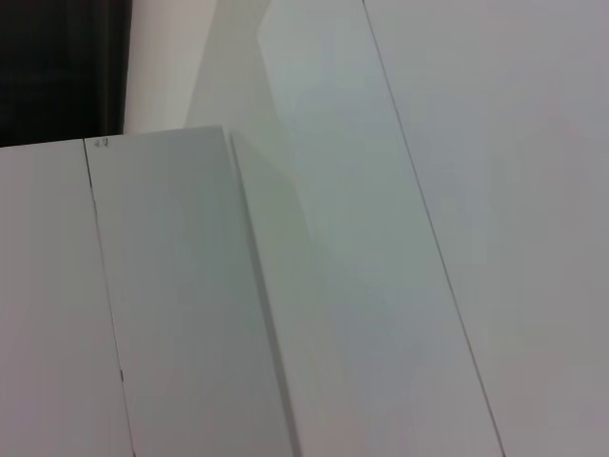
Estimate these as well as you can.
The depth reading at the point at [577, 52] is 47.5 centimetres.
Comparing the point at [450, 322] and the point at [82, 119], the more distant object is the point at [82, 119].
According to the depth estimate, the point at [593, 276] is 48.8 centimetres from the camera.
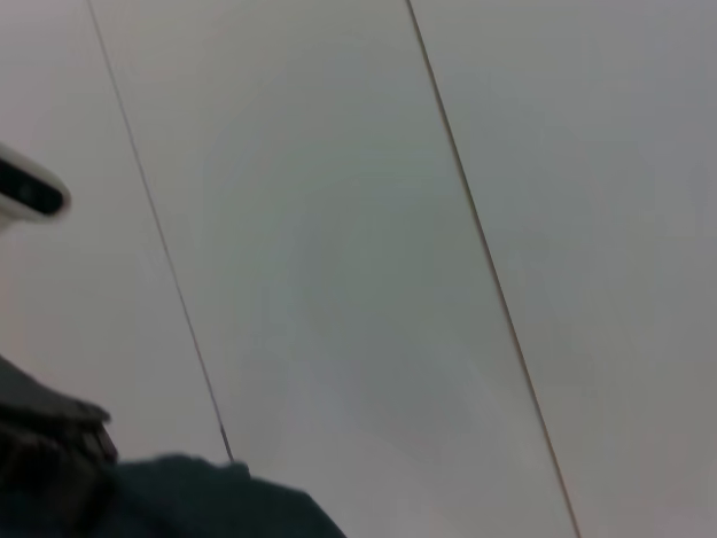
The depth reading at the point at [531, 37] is 43.0 centimetres.
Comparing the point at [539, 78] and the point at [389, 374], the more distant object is the point at [389, 374].
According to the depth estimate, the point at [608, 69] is 40.3 centimetres from the camera.
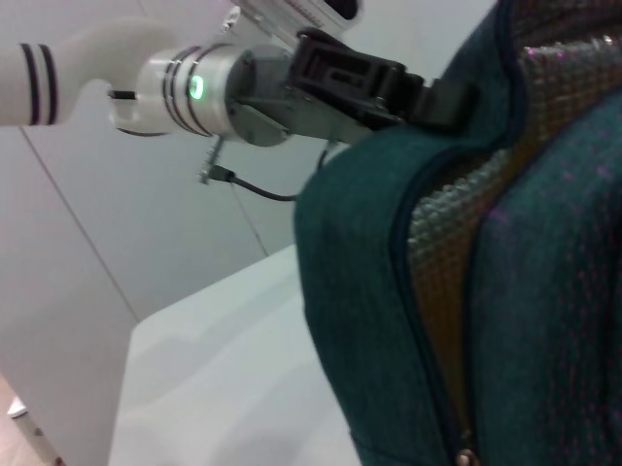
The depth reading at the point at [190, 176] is 129.1 centimetres.
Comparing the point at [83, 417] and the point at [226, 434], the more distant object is the point at [83, 417].
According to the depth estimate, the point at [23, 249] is 128.1 centimetres from the camera.
